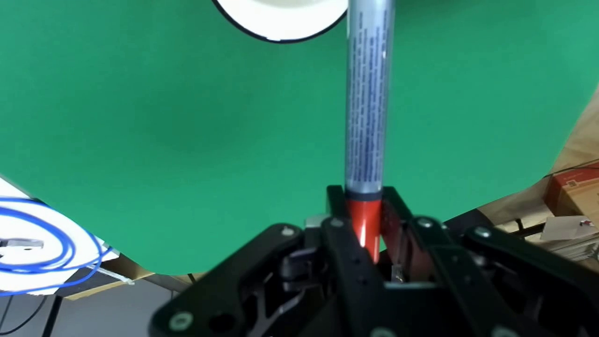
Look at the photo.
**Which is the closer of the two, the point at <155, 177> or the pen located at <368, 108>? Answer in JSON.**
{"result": "pen located at <368, 108>"}

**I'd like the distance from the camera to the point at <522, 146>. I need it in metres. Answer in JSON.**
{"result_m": 0.490}

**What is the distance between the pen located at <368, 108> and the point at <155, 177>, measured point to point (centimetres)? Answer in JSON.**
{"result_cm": 36.4}

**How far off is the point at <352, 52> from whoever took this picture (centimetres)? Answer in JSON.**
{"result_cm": 14.2}

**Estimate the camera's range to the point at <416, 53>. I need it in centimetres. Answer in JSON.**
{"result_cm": 34.8}

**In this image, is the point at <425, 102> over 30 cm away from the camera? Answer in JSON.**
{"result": true}

